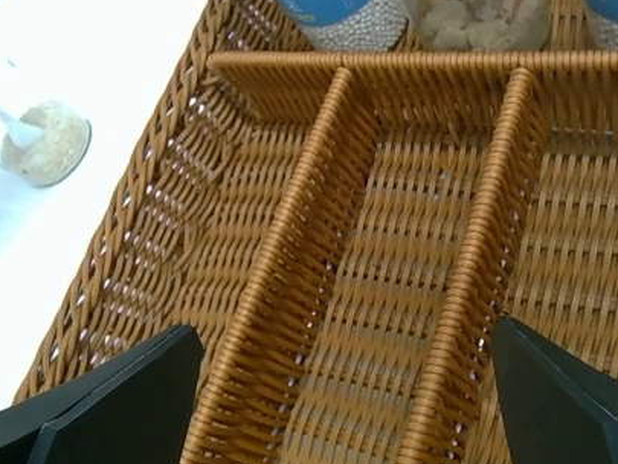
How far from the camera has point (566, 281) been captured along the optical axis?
0.780ft

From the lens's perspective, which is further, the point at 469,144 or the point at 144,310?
the point at 144,310

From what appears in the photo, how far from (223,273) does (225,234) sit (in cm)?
2.4

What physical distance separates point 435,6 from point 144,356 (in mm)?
205

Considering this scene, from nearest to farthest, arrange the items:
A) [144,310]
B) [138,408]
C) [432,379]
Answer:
[138,408], [432,379], [144,310]

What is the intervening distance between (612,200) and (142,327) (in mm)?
237

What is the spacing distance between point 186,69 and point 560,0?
19.9 cm

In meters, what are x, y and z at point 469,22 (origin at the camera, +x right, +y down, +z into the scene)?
(0.071, -0.093, 0.263)

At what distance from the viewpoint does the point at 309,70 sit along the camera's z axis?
0.295 meters

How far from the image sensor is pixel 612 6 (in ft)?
0.749

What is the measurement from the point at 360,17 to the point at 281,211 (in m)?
0.125

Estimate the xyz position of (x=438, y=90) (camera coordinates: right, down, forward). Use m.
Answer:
(0.059, -0.064, 0.271)

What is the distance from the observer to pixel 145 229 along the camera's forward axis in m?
0.318

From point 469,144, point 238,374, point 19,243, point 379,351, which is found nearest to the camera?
point 238,374

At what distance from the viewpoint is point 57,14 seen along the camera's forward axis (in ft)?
1.862

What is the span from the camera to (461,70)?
25.0 cm

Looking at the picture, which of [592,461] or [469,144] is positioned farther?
[469,144]

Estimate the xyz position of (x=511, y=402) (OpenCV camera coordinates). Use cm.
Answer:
(4.4, 3.7, 12.6)

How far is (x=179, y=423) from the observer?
5.28 inches

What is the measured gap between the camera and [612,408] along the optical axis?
0.273ft

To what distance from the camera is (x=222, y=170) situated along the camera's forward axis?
35.5cm
